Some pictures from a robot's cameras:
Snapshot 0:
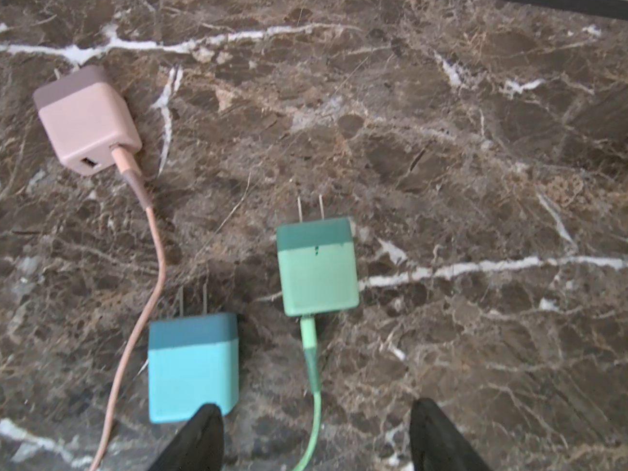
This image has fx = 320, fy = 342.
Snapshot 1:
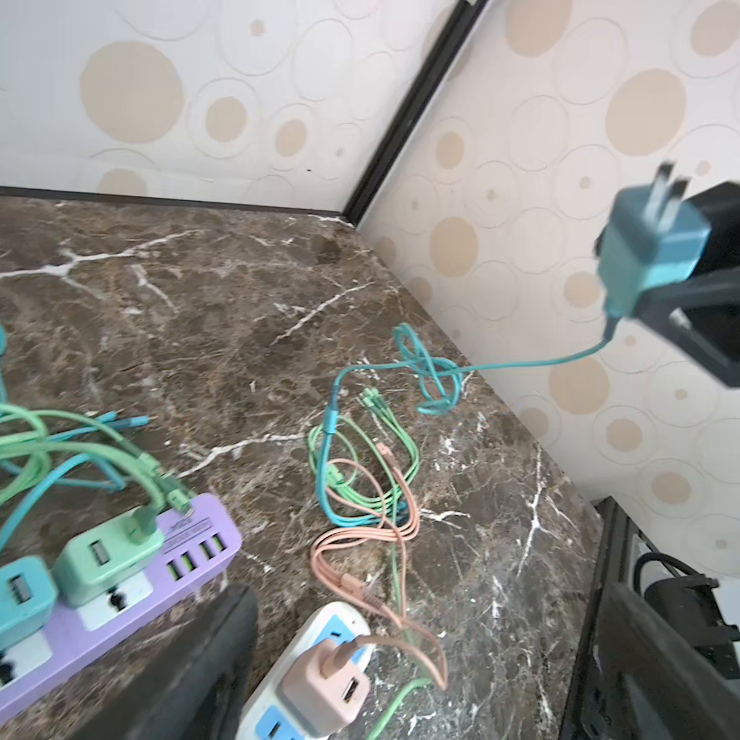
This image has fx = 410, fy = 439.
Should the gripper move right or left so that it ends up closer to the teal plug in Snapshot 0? Left.
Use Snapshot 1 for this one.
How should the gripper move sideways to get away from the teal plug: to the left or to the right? Left.
